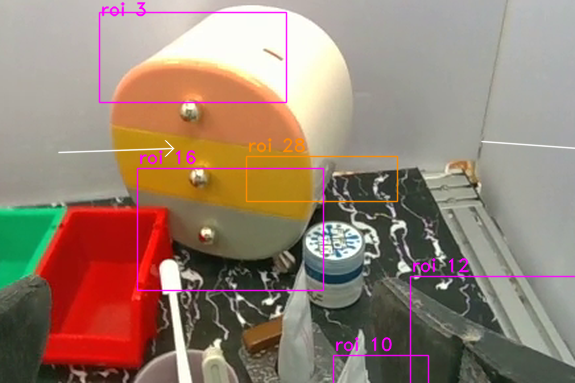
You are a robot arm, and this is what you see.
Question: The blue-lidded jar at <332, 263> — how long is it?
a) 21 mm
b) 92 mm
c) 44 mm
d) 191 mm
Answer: b) 92 mm

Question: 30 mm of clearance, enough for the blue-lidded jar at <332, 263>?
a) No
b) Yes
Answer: a) No

